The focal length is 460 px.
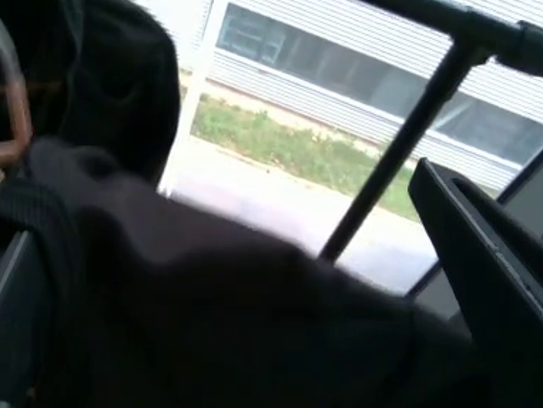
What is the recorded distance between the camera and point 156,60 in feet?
1.590

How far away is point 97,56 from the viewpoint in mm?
434

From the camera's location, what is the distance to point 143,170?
541 millimetres

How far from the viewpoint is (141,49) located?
0.467 metres

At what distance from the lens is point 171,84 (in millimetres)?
512

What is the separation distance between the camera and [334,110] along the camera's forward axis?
3.029ft

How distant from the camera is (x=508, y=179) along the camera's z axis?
92.3 centimetres

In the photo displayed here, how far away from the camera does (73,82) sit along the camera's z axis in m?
0.421

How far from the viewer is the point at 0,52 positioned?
38.8 cm
